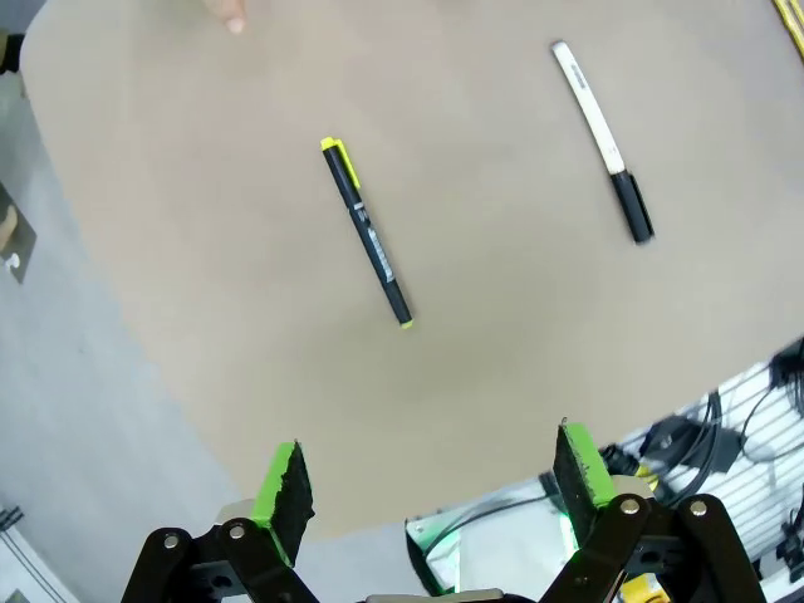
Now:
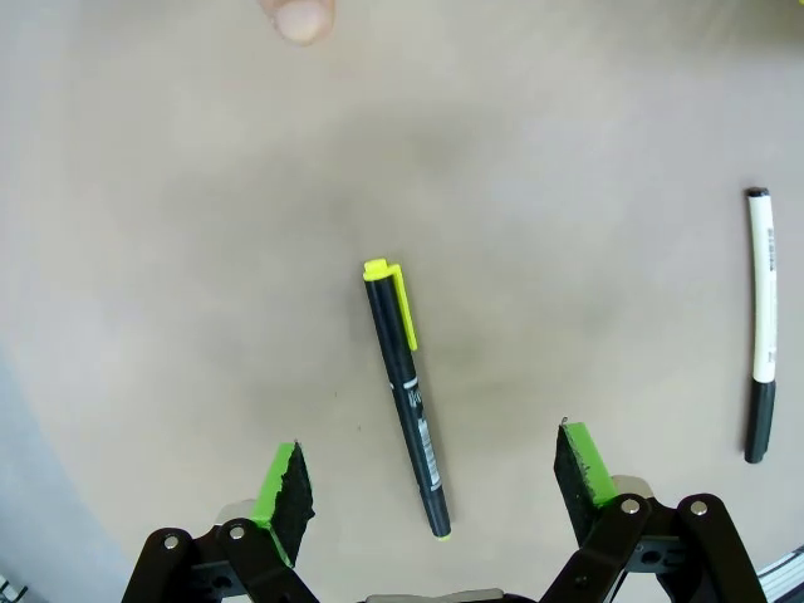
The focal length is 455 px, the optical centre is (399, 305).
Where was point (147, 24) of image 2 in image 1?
[183, 46]
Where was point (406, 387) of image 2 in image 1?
[356, 208]
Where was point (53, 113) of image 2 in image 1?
[131, 107]
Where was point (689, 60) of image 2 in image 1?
out of view
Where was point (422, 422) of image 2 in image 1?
[371, 231]
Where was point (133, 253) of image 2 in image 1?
[193, 173]
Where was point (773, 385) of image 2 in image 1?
[625, 173]
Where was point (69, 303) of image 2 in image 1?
[152, 218]
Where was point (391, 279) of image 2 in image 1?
[336, 147]
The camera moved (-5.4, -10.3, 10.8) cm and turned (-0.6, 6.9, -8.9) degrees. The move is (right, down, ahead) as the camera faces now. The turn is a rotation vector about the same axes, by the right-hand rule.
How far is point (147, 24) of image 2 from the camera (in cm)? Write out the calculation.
Same point in image 1: (183, 46)
Lens distortion: too large to triangulate
Estimated depth ≈ 14.6 cm
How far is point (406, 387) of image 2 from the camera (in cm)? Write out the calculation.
Same point in image 1: (356, 208)
Lens distortion: small
Without the rotation = (356, 208) rotated by (0.6, -6.9, 8.9) degrees = (316, 191)
Shift in y = 191 - 387 = -196 px
Pixels from centre = 191 - 305 = -114 px
Depth = (focal length * move down - pixels from centre * move ahead) / shift = (455 * (-10.3) - (-114) * 10.8) / (-196) = (-4686.5 - (-1231.2)) / (-196) = -3455.3 / (-196) = 17.6 cm
